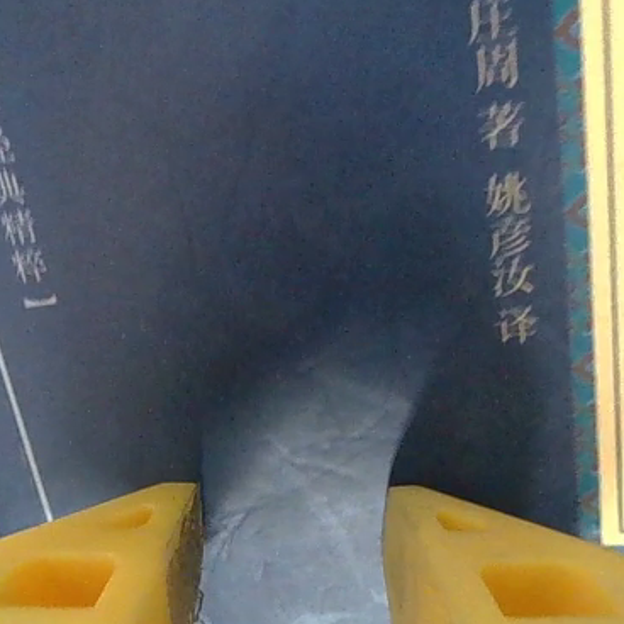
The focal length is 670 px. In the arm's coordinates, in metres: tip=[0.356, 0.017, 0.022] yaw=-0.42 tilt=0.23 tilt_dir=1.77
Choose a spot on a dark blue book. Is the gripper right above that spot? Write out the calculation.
Dark blue book: at (255, 175)
Spot straight below the gripper: (297, 501)
Error right in the image ≈ -0.006 m
Error up in the image ≈ 0.047 m
Image right, in the arm's axes = (cos(yaw), sin(yaw)) = (cos(-0.42), sin(-0.42)) = (0.913, -0.408)
Image up, in the arm's axes = (-sin(yaw), cos(yaw)) = (0.408, 0.913)
Move = error right × image right + error up × image up = -0.006 × (0.913, -0.408) + 0.047 × (0.408, 0.913) = (0.014, 0.045) m
Target = tip + move = (0.356, 0.017) + (0.014, 0.045) = (0.370, 0.062) m
Distance to move = √(0.014² + 0.045²) = 0.047 m
Lined up (within 0.02 m)? 0.047 ≥ 0.02, so no
